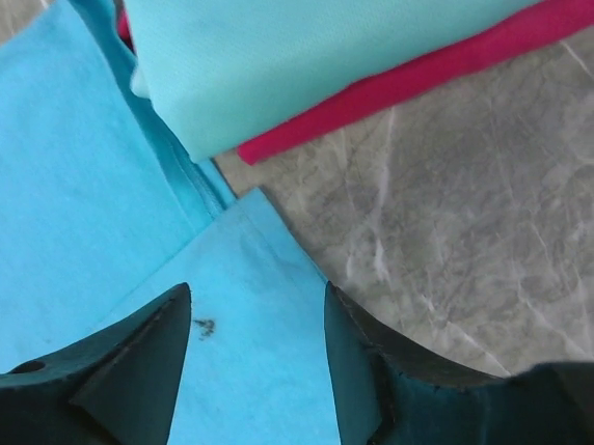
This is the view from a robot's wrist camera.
The turquoise cloth at <233, 65> appears at a camera distance of 5.8 inches.
To be in line with the turquoise cloth at <233, 65>, the fingertips should slide 0.3 inches left.
